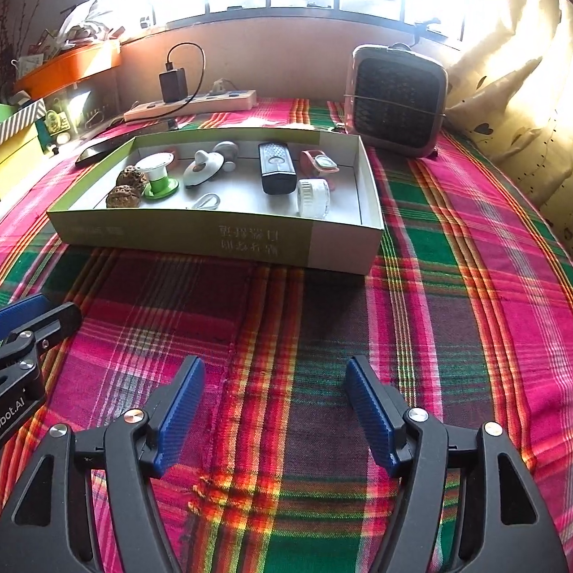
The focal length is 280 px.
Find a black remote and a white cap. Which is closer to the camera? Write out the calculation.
Black remote: at (275, 167), depth ≈ 19.5 cm
White cap: at (313, 197), depth ≈ 16.9 cm
Compare the depths: 16.9 < 19.5
Closer to the camera: white cap
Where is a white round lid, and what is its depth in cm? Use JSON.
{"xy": [203, 167], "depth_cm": 20.6}
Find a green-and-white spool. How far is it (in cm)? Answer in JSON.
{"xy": [156, 174], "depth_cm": 19.8}
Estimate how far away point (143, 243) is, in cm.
16.5
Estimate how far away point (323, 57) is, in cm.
40.5
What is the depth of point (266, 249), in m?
0.153
